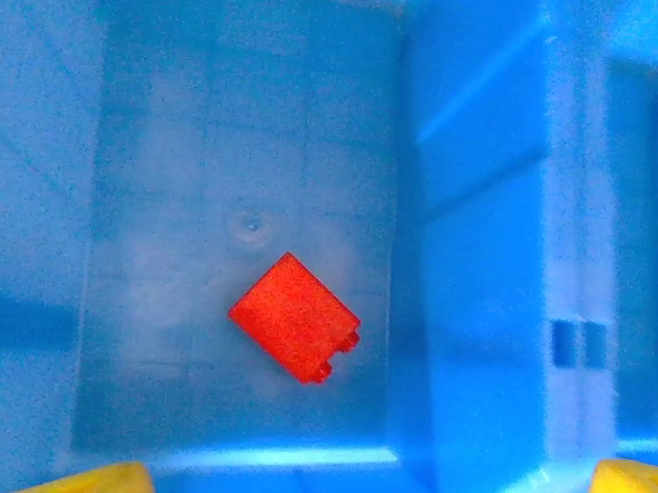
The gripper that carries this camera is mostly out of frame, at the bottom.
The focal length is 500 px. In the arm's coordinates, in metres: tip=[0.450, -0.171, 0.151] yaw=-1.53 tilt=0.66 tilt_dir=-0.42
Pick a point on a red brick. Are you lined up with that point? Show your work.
Red brick: pixel (293, 317)
Where the gripper would land if it went straight down: (276, 422)
Error right in the picture ≈ 0.001 m
Error up in the picture ≈ 0.040 m
Picture right, in the arm's axes = (cos(yaw), sin(yaw)) = (cos(-1.53), sin(-1.53)) = (0.041, -0.999)
Picture up, in the arm's axes = (-sin(yaw), cos(yaw)) = (0.999, 0.041)
Move = error right × picture right + error up × picture up = 0.001 × (0.041, -0.999) + 0.040 × (0.999, 0.041) = (0.040, 0.001) m
Target = tip + move = (0.450, -0.171) + (0.040, 0.001) = (0.490, -0.170) m
Distance to move = √(0.040² + 0.001²) = 0.040 m
Lined up (within 0.02 m)? 0.040 ≥ 0.02, so no
